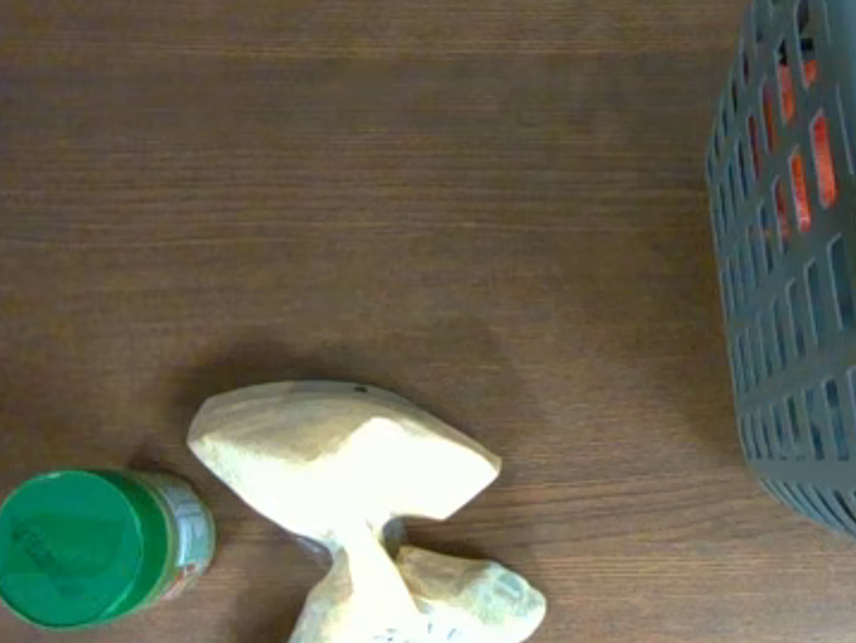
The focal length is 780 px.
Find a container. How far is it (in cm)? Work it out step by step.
Location: (99, 546)
Opposite edges: (100, 472), (100, 622)
Span in pixels = 622 - 472 = 150 px
Real span ≈ 6.2 cm
Depth = focal length · real span / span in pixels = 780 · 6.2 / 150 = 32.2 cm
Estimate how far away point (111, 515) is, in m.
0.321
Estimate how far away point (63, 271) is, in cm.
41.2
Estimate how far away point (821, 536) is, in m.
0.410
